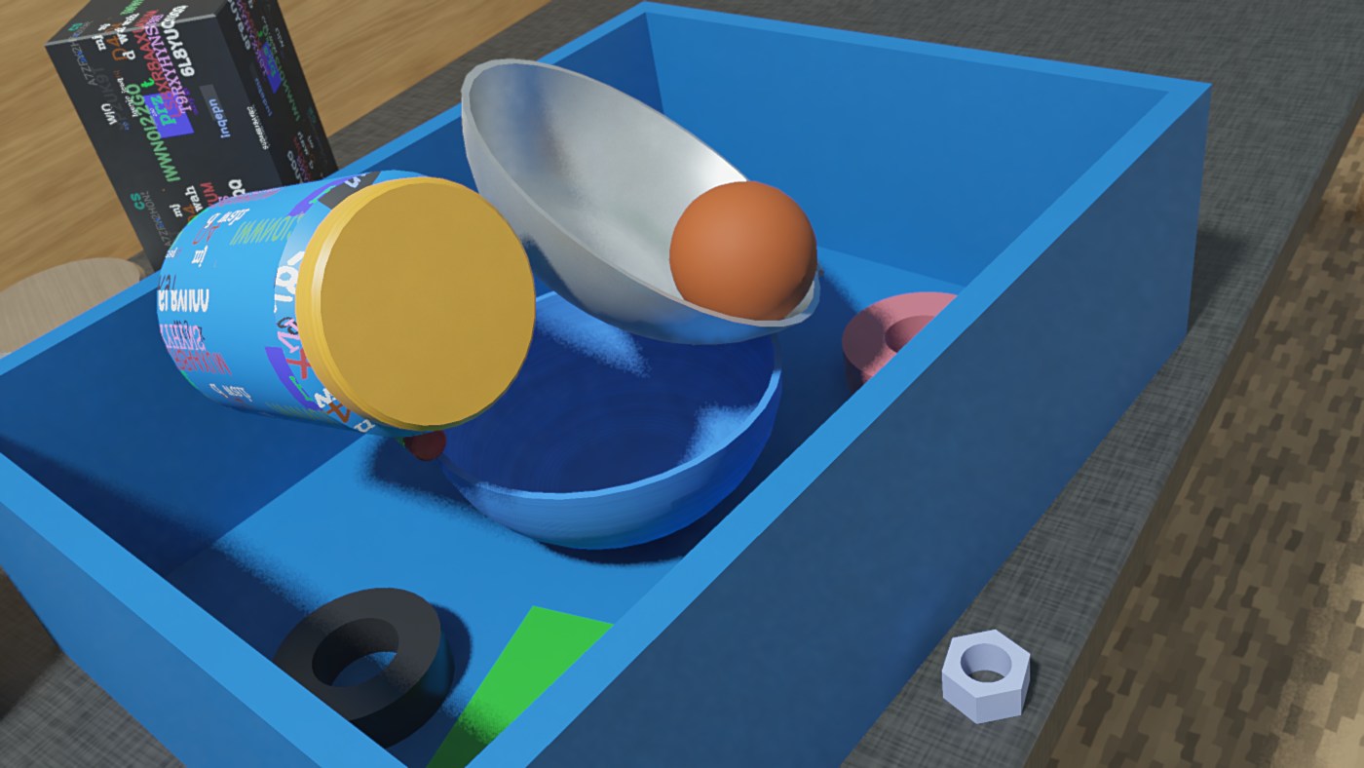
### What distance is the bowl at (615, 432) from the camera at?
54.3 centimeters

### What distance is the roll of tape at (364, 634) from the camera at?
45.9 centimeters

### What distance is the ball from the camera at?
44.2 centimeters

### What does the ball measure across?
5.5 centimeters

